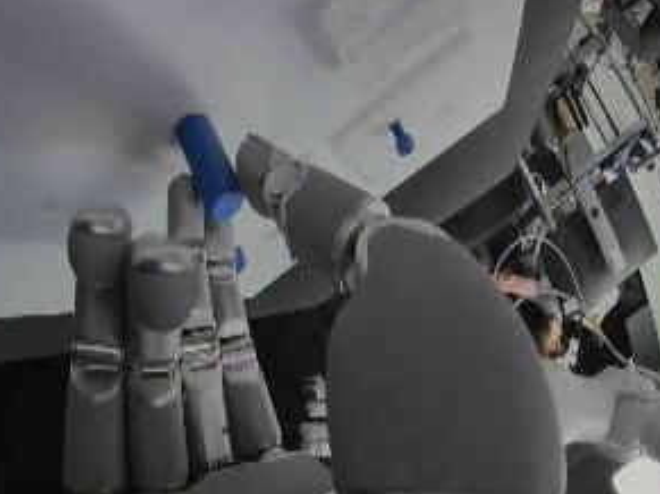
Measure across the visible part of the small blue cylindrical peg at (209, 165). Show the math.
True size ≈ 4.1 cm
Opposite edges: (191, 115), (229, 219)
Apparent size = √((229 - 191)² + (219 - 115)²) = 111 px
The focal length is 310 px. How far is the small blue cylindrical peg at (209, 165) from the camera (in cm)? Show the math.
Distance = focal length · true size / apparent size = 310 · 4.1 / 111 = 11.5 cm
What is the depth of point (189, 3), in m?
0.085
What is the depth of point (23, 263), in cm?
14.1
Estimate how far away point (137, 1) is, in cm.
7.5
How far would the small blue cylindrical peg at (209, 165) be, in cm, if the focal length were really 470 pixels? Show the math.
Distance = focal length · true size / apparent size = 470 · 4.1 / 111 = 17.4 cm
